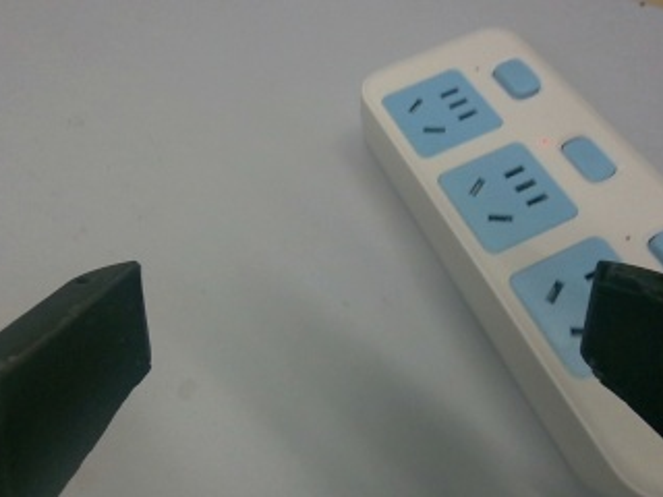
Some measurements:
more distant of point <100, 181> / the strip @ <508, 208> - point <100, 181>
